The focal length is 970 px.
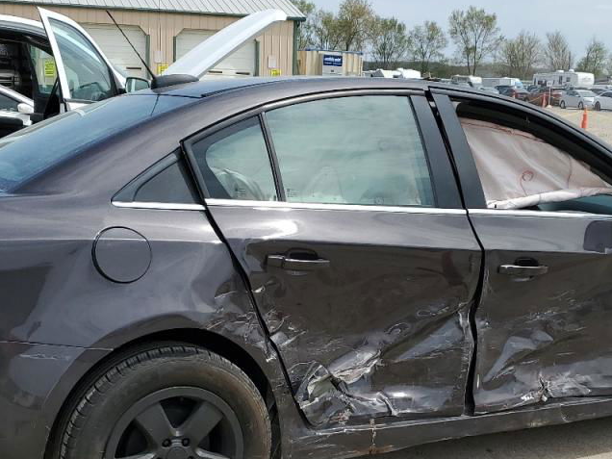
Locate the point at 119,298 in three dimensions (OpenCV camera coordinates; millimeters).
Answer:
(-612, 229, 3181)

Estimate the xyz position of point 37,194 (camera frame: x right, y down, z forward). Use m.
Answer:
(-0.90, -0.11, 3.28)

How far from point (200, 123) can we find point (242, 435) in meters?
1.13

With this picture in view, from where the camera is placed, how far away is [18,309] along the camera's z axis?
10.1ft

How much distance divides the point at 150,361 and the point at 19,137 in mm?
1444

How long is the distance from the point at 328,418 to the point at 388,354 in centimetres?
34

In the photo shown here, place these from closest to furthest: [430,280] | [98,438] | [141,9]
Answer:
[98,438], [430,280], [141,9]

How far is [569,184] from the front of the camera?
430cm

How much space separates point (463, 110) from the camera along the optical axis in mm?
4090

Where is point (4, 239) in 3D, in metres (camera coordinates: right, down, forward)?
(-0.97, 0.03, 3.12)

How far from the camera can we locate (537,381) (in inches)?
158

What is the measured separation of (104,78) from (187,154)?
18.0 ft

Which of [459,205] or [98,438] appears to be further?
[459,205]

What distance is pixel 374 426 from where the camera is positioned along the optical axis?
3.69 meters

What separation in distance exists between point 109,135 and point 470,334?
159cm

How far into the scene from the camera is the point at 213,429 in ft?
11.0

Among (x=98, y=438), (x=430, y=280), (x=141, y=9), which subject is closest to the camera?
(x=98, y=438)

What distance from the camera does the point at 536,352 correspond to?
399 cm

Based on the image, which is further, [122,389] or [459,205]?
[459,205]

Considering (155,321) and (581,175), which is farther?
(581,175)

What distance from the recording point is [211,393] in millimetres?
3296

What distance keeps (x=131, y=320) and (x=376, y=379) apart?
104cm

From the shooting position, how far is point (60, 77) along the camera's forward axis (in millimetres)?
8054
